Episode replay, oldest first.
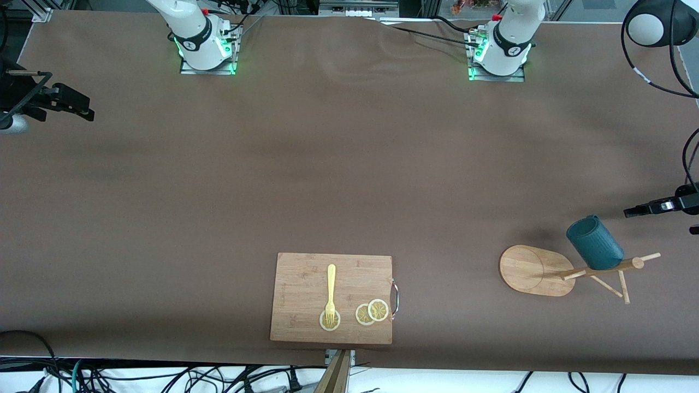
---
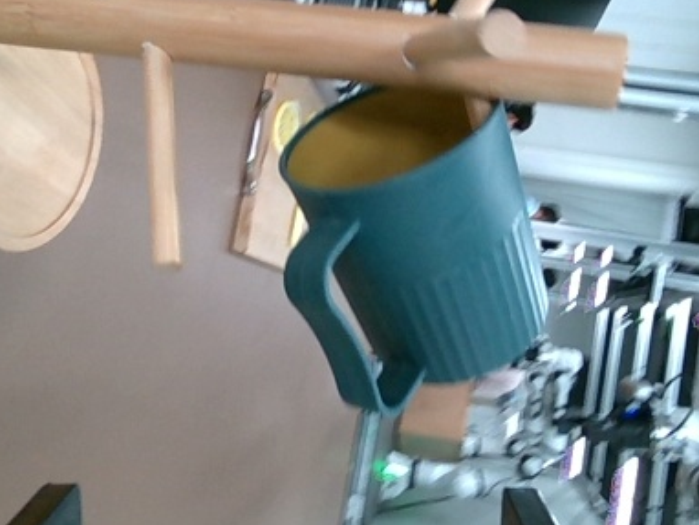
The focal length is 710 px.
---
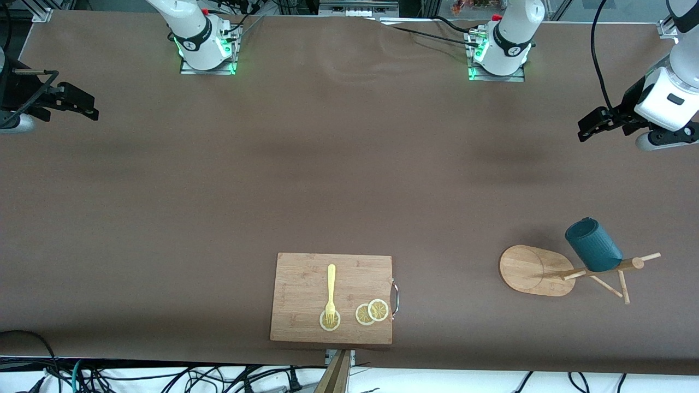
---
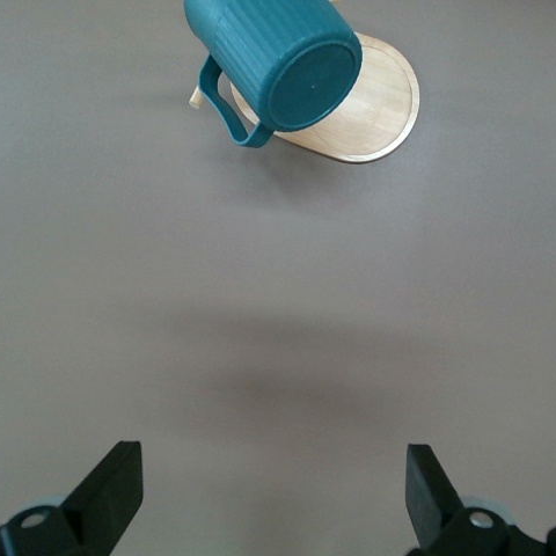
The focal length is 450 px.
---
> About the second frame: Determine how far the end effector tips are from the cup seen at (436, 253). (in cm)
roughly 9.9 cm
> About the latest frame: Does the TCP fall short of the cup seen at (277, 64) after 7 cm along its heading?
yes
